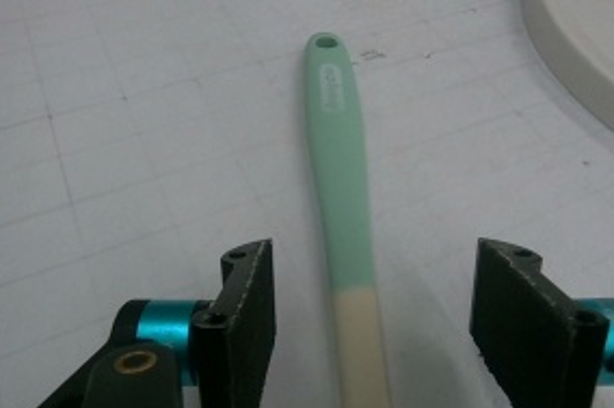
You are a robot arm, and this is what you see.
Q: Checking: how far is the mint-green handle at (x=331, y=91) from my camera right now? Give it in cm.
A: The depth is 15.3 cm.
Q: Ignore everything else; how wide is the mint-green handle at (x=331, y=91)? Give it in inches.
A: Maybe 0.6 in.
